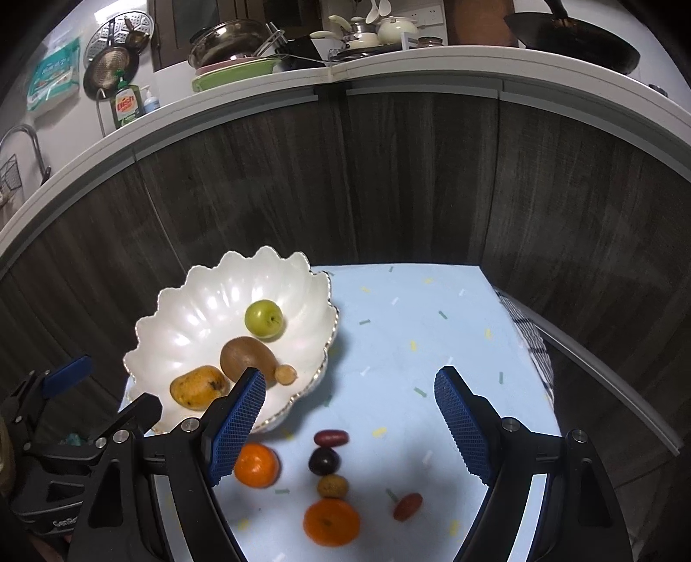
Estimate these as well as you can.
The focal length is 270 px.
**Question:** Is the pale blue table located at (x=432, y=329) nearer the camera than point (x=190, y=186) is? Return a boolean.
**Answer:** True

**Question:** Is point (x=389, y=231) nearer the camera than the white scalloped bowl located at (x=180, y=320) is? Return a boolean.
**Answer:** False

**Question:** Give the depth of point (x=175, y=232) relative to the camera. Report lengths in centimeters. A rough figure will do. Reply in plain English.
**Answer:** From the lens, point (x=175, y=232) is about 45 centimeters away.

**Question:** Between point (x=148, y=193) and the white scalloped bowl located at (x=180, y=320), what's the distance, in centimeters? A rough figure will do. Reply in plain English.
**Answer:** Point (x=148, y=193) and the white scalloped bowl located at (x=180, y=320) sit about 26 centimeters from each other.

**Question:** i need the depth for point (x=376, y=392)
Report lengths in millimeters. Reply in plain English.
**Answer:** Measured from the camera, point (x=376, y=392) is 262 millimeters away.

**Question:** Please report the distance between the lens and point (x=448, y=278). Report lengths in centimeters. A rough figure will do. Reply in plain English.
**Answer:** From where the picture was taken, point (x=448, y=278) is about 38 centimeters away.

